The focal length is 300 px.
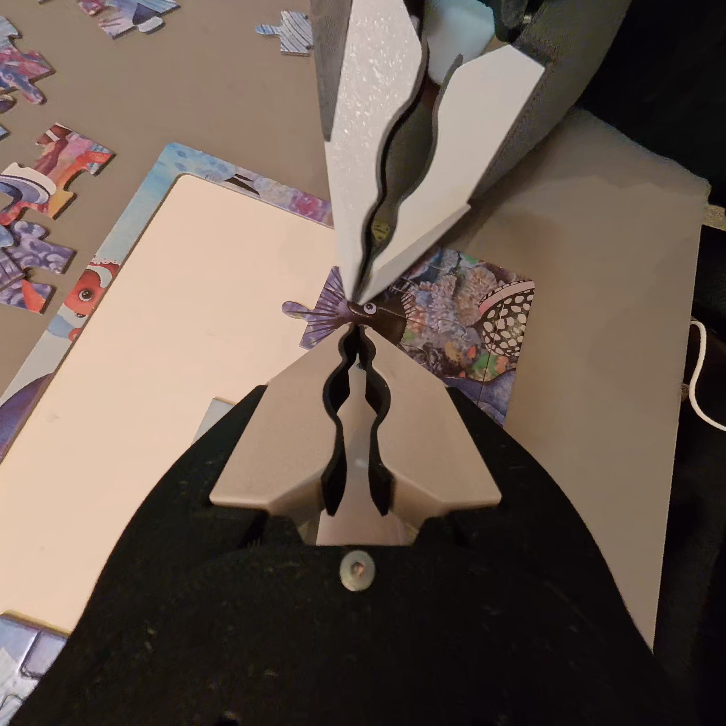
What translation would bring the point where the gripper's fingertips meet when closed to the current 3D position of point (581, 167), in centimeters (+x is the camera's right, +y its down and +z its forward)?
(14.1, -11.2, 4.4)

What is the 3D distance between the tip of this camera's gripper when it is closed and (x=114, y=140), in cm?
17.0

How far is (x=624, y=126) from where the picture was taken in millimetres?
209

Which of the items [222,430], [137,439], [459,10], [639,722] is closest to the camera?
[639,722]

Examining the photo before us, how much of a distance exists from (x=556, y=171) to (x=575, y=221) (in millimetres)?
36

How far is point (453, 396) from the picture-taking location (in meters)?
0.094

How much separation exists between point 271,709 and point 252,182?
19.8 cm

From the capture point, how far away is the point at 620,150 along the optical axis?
0.672 ft

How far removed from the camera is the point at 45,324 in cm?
14.0

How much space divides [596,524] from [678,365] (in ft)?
0.344

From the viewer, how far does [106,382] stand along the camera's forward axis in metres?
0.137

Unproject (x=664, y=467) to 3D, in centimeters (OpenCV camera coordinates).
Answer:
(15.7, 5.4, 15.9)

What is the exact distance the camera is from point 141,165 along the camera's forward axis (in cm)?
16.3

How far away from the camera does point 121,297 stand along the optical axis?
0.146 meters

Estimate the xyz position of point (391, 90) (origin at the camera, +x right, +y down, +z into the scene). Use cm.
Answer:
(0.9, -9.1, 10.1)

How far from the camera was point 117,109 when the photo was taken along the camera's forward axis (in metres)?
0.168

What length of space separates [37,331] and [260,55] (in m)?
0.200

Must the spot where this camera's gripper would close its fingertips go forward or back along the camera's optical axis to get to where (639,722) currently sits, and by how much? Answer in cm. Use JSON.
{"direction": "back", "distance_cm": 11.6}

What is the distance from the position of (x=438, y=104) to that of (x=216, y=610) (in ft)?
0.470

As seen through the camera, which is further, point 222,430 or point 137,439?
point 137,439

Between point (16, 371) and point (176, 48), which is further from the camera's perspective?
point (176, 48)

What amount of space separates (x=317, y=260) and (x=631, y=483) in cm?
19.8

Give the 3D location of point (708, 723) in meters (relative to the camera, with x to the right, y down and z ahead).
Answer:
(0.139, 0.145, 0.123)

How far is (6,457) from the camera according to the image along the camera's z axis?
126 millimetres

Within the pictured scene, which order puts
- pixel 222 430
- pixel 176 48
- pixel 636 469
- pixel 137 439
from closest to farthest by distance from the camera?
pixel 222 430
pixel 137 439
pixel 636 469
pixel 176 48

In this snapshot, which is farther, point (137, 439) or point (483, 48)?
point (137, 439)

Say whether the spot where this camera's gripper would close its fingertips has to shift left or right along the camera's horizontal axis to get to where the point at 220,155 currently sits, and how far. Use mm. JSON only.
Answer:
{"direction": "left", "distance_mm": 79}
